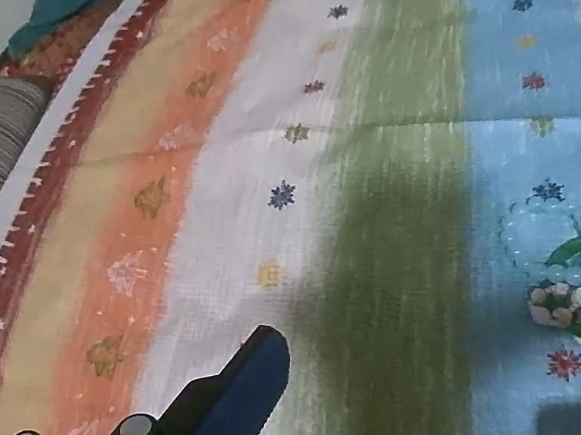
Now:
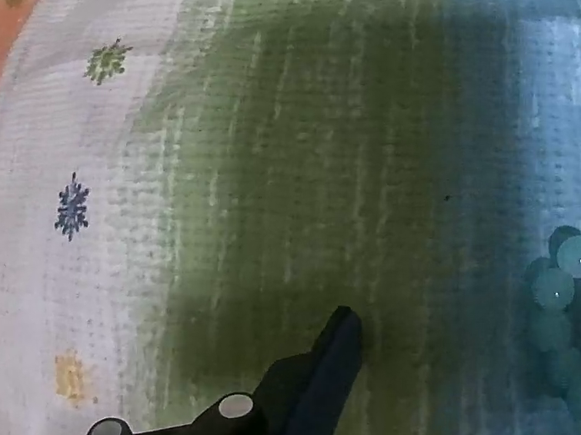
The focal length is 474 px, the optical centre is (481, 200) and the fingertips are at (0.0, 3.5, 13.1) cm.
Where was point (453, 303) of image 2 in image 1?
[467, 229]
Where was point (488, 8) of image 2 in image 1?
[483, 117]
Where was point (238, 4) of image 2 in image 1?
[364, 114]
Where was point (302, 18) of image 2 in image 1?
[399, 122]
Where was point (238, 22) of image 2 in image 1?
[366, 122]
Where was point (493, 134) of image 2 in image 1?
[485, 168]
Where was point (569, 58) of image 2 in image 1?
[519, 136]
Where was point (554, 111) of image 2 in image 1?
[512, 157]
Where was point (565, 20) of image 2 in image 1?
[517, 120]
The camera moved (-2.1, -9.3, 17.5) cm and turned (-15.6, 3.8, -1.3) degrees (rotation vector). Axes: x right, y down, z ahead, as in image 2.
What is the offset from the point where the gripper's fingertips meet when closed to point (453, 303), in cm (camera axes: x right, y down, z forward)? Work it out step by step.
In image 1: (467, 229)
Lens distortion: small
Without the rotation = (467, 229) rotated by (15.6, -3.8, 1.3) degrees = (435, 97)
Disparity in y = 97 - 303 = -206 px
Pixels from centre = 97 - 200 = -103 px
Depth = (focal length × move down - pixels from centre × move ahead) / disparity = (474 × (-9.3) - (-103) × 17.5) / (-206) = (-4408.2 - (-1802.5)) / (-206) = -2605.7 / (-206) = 12.6 cm
Right of the camera = (x - centre x) × depth / focal length = (453 - 481) × 12.6 / 474 = -0.7 cm
Down from the camera = (y - centre y) × depth / focal length = (303 - 200) × 12.6 / 474 = 2.7 cm
Offset = (right, down, depth) - fingertips = (-0.7, 2.7, 12.6) - (0.0, 3.5, 13.1) = (-0.7, -0.8, -0.5) cm
Would closing now pinch that exact spot? yes
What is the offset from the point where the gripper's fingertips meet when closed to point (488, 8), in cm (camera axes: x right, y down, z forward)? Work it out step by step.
In image 1: (483, 117)
Lens distortion: too large to triangulate
Depth by eye ≈ 15.2 cm
Right of the camera ≈ 0.2 cm
Down from the camera ≈ -6.5 cm
Offset = (right, down, depth) - fingertips = (0.2, -6.5, 15.2) - (0.0, 3.5, 13.1) = (0.2, -10.0, 2.1) cm
Would closing now pinch that exact spot? no
